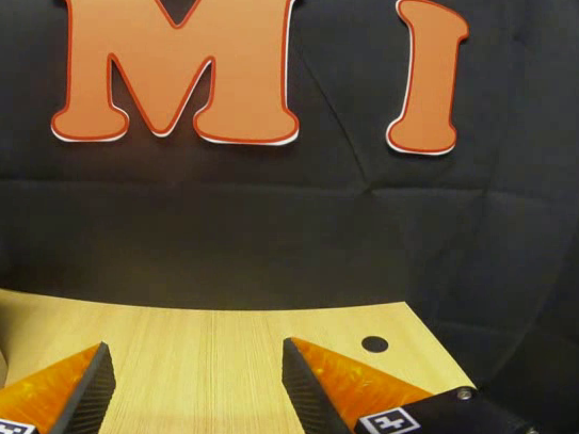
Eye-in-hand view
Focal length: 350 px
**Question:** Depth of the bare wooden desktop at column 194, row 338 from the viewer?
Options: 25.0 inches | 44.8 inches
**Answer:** 25.0 inches

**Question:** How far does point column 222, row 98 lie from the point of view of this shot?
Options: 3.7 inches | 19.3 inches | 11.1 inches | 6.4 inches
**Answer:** 19.3 inches

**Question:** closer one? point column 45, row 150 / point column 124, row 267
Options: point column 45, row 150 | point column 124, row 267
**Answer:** point column 45, row 150

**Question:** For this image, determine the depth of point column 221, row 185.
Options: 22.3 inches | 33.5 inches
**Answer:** 22.3 inches

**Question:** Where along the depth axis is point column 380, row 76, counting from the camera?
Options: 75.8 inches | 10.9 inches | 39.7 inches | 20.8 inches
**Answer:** 20.8 inches

